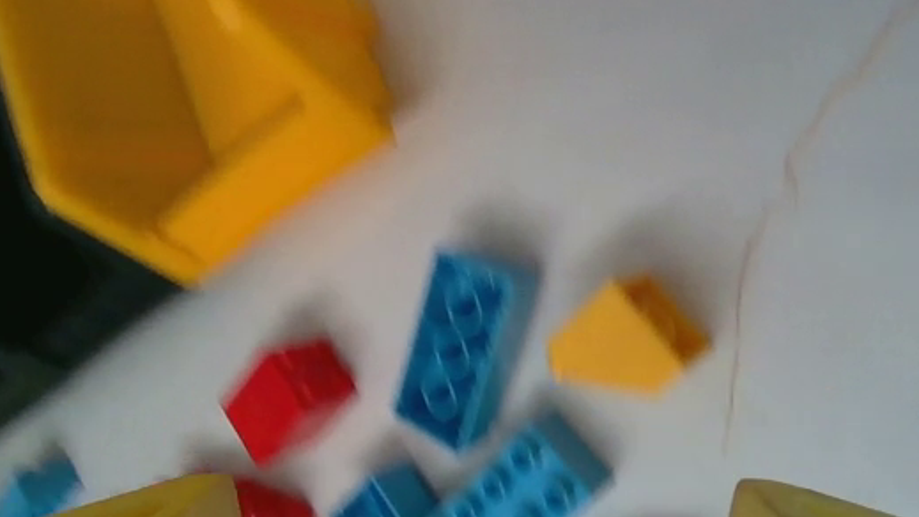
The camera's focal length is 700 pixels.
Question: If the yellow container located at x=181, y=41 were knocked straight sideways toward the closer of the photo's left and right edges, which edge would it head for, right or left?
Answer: left

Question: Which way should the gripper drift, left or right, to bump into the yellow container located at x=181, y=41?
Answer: left

